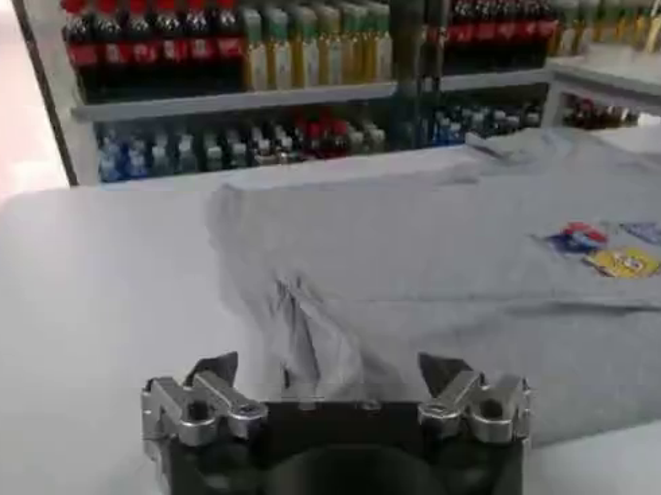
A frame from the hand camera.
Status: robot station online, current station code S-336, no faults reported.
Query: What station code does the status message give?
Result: The station code is S-336.
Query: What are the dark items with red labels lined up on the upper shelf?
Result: They are bottles of a dark drink that looks like cola.
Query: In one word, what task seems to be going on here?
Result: Folding
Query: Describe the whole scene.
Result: A grey garment with colourful printed patches lies spread on a white table in front of a dark gripper with metal parts. Behind the table are shelves stocked with rows of bottled drinks, some dark with red labels and others yellowish.
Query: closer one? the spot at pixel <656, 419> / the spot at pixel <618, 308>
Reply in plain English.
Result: Should be the spot at pixel <656, 419>.
